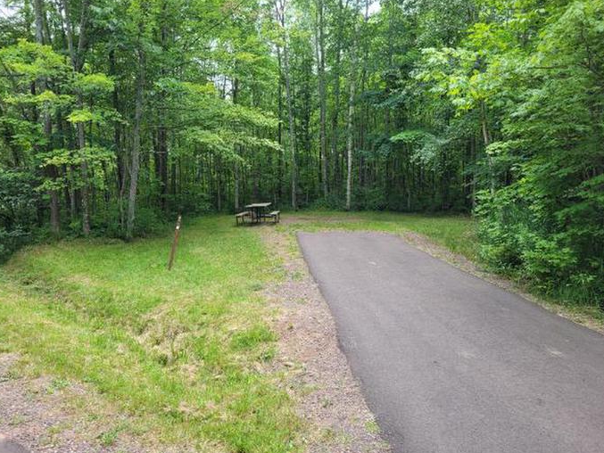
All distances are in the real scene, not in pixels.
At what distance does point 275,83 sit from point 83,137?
13.3 m

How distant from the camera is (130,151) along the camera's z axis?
13868 mm

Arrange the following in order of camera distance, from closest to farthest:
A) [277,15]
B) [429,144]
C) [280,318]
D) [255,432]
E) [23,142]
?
[255,432], [280,318], [23,142], [429,144], [277,15]

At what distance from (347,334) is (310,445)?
1.99 m

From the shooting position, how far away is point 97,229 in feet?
41.2

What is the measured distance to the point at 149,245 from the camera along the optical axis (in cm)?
1135

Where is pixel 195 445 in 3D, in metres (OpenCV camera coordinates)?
(-0.93, 1.91, 3.22)

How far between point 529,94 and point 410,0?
16.1 metres

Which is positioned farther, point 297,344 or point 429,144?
point 429,144

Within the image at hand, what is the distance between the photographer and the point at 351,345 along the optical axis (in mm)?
4710

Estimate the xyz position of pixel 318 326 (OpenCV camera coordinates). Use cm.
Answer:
(23, 144, 529)

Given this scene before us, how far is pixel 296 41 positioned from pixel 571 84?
21234 mm

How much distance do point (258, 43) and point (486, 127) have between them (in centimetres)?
887

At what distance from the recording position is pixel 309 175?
90.8ft

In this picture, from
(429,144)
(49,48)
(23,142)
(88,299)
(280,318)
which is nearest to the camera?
(280,318)

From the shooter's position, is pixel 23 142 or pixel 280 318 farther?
pixel 23 142

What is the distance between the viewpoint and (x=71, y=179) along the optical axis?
37.1 feet

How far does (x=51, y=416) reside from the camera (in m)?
3.62

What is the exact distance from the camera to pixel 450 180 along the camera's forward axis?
22.1 meters

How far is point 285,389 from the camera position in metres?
4.00

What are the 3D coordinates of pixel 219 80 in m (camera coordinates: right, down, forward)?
(-5.07, -9.00, 22.92)

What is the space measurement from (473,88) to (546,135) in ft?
4.91

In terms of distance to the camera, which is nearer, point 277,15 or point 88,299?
point 88,299
